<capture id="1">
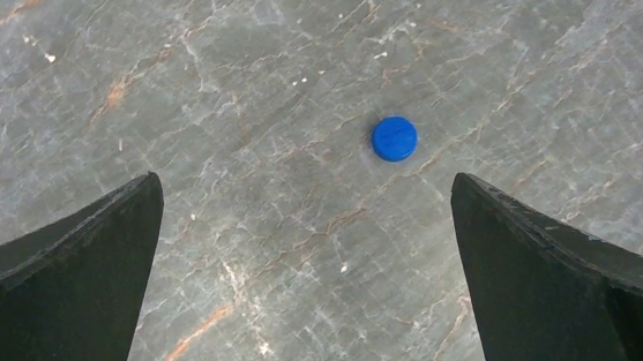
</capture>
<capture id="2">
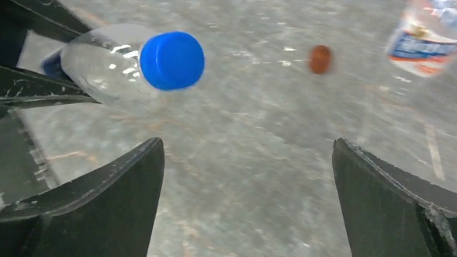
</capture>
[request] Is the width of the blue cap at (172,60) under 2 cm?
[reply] No
